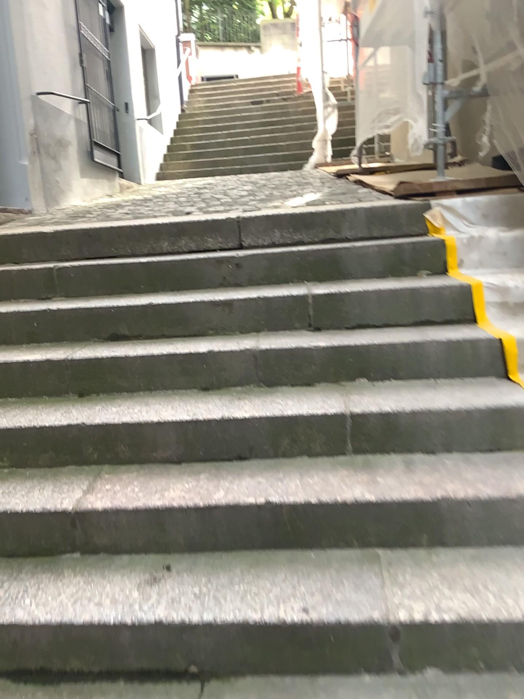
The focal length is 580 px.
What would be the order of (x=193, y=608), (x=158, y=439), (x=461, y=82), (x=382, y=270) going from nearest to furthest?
(x=193, y=608) < (x=158, y=439) < (x=382, y=270) < (x=461, y=82)

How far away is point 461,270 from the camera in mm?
2604

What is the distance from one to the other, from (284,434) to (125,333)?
95cm

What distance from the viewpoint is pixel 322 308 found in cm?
251

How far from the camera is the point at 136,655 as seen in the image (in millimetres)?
1449

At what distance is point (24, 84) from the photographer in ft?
14.7

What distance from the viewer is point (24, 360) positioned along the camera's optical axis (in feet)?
8.02

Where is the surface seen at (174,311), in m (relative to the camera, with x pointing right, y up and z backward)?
(-0.39, 0.14, -2.61)

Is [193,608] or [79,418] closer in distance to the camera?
[193,608]

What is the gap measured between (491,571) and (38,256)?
2.54 metres

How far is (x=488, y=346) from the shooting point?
216 centimetres

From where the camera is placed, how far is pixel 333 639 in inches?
56.3

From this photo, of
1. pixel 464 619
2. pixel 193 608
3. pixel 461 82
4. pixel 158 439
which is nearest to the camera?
pixel 464 619

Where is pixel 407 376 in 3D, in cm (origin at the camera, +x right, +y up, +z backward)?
(55, -13, -220)

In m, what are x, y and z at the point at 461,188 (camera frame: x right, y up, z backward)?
(1.08, 0.83, -3.14)

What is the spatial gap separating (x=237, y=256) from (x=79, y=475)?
1.40m

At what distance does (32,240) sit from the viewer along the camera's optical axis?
10.1 feet

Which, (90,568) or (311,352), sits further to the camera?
(311,352)

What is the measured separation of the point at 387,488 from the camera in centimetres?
173

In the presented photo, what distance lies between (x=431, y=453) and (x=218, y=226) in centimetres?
165

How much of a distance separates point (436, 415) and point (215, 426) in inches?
29.6

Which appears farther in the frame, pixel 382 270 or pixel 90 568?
pixel 382 270

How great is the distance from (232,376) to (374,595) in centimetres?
100
